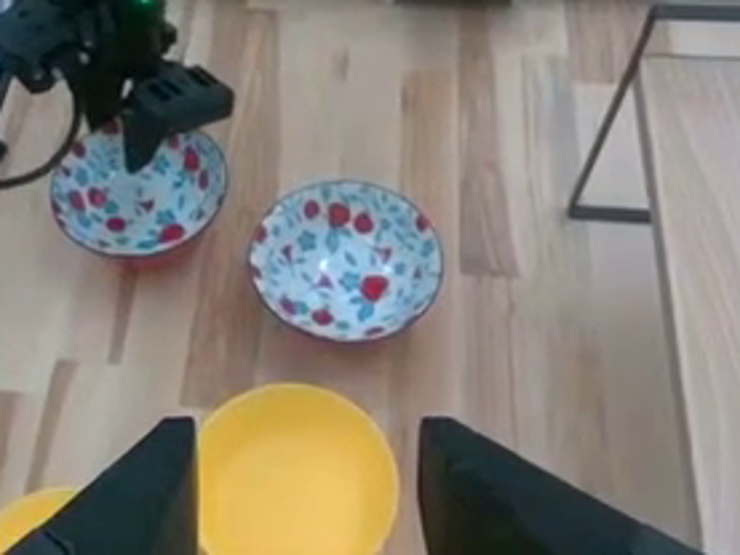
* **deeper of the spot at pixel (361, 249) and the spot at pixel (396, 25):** spot at pixel (396, 25)
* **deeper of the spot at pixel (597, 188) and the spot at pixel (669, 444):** spot at pixel (597, 188)
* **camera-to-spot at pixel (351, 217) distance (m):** 0.590
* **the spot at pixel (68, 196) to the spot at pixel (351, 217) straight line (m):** 0.194
